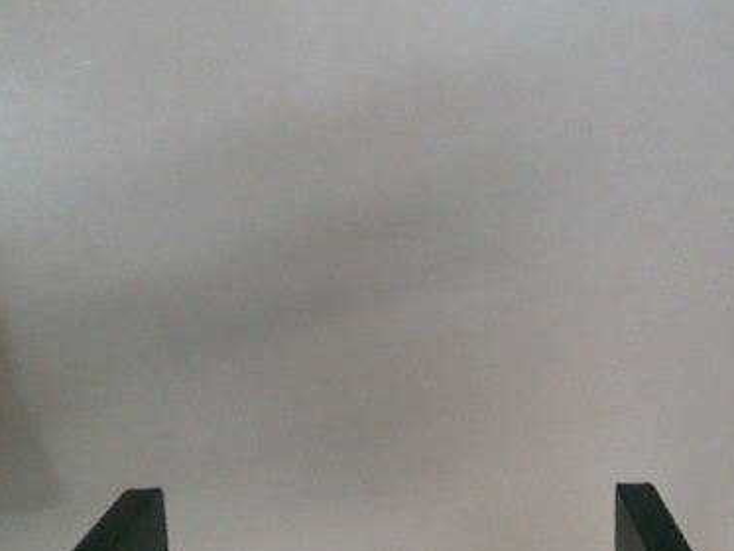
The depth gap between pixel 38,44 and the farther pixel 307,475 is 10 centimeters.
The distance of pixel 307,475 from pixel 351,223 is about 24 centimeters.
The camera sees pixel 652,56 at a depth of 55 centimeters.
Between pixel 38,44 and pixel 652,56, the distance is 48 centimeters.
